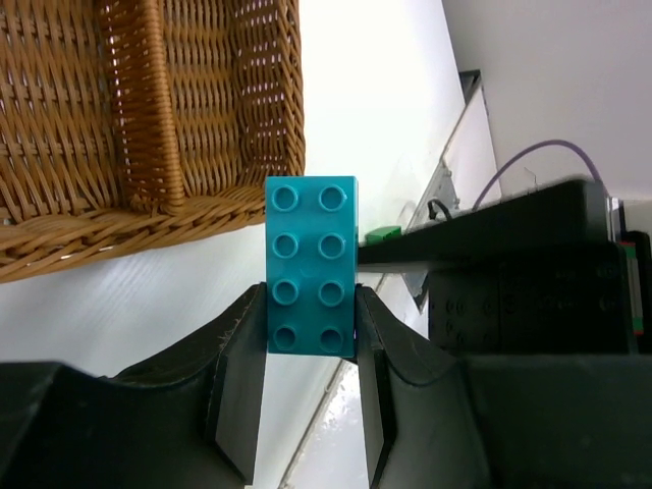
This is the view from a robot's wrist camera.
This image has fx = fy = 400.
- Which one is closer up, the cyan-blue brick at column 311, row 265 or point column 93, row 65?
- the cyan-blue brick at column 311, row 265
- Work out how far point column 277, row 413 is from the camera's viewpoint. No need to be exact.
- 382 mm
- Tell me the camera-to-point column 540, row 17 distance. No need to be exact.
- 576 mm
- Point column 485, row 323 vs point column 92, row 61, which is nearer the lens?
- point column 485, row 323
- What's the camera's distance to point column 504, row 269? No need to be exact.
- 164 mm
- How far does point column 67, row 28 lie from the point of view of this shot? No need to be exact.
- 207 mm
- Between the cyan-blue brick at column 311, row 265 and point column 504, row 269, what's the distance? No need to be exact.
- 82 mm
